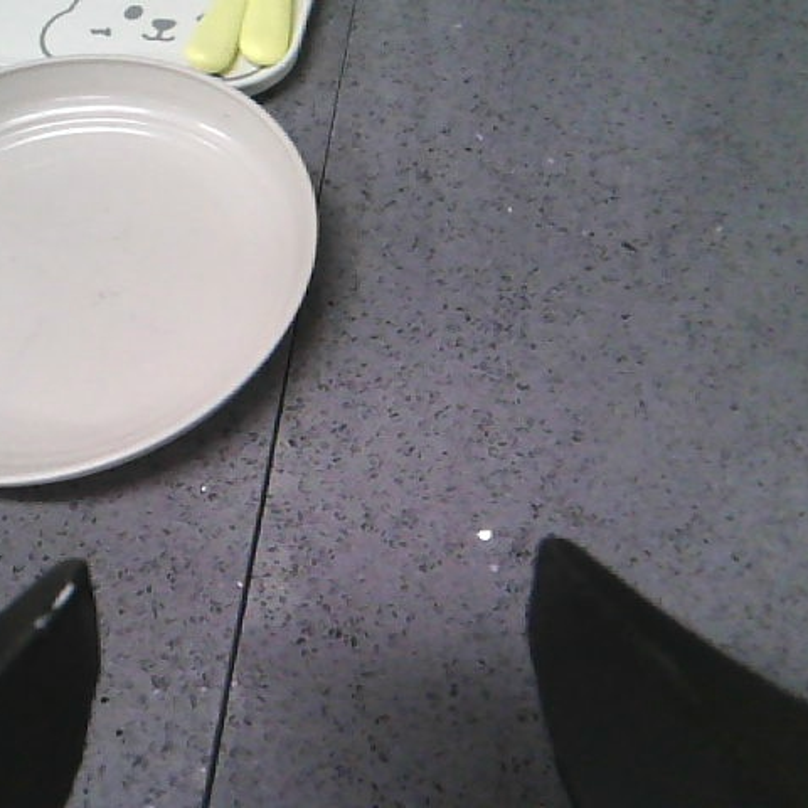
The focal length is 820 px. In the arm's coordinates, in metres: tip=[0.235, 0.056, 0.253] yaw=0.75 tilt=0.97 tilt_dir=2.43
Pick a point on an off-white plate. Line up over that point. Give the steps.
Off-white plate: at (51, 261)
Spot straight below the gripper: (402, 772)
Error right in the picture ≈ -0.123 m
Error up in the picture ≈ 0.190 m
Picture right, in the arm's axes = (cos(yaw), sin(yaw)) = (cos(0.75), sin(0.75)) = (0.732, 0.682)
Picture up, in the arm's axes = (-sin(yaw), cos(yaw)) = (-0.682, 0.732)
Move = error right × picture right + error up × picture up = -0.123 × (0.732, 0.682) + 0.190 × (-0.682, 0.732) = (-0.220, 0.055) m
New position = tip + move = (0.235, 0.056) + (-0.220, 0.055) = (0.015, 0.111) m
Length of the move = √((-0.220)² + 0.055²) = 0.227 m
Lined up before the move (within 0.02 m)? 0.227 ≥ 0.02, so no
